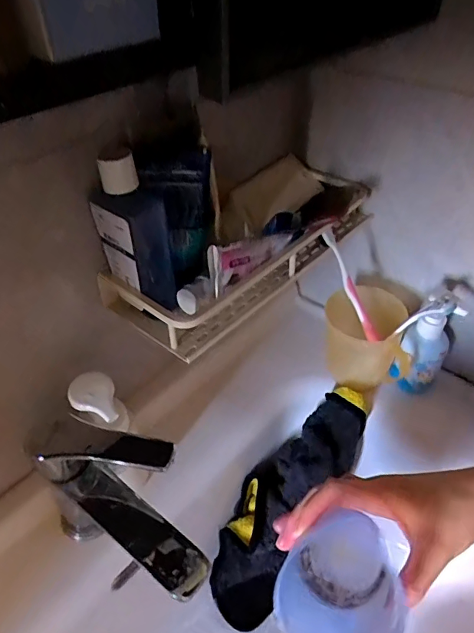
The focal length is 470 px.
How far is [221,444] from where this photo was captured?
0.575m

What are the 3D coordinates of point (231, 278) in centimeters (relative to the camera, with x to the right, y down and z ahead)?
(-0.5, -3.3, 40.8)

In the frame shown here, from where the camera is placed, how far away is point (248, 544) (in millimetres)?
528

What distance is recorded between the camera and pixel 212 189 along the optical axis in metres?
0.413

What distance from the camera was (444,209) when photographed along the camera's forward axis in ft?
1.597

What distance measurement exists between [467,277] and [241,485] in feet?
1.161

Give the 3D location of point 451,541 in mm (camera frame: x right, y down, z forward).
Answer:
(154, 161, 336)

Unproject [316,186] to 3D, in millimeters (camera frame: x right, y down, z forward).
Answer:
(95, -154, 556)

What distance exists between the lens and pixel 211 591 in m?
0.531

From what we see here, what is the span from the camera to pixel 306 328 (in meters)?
0.673

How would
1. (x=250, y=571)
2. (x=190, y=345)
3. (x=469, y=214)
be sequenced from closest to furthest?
(x=190, y=345), (x=469, y=214), (x=250, y=571)

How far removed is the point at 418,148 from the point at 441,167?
0.097ft

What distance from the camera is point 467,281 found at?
1.675 feet

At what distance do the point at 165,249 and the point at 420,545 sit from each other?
306 millimetres

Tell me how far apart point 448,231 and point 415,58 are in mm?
179

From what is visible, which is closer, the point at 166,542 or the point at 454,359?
the point at 166,542

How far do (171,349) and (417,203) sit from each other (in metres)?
0.305

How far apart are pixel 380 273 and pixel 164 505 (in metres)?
0.379

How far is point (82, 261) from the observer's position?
52.7 cm

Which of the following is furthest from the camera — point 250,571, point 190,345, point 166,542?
point 250,571

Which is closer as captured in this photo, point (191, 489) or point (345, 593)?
point (345, 593)

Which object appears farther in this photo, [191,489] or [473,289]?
[191,489]

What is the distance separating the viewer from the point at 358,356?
20.26 inches
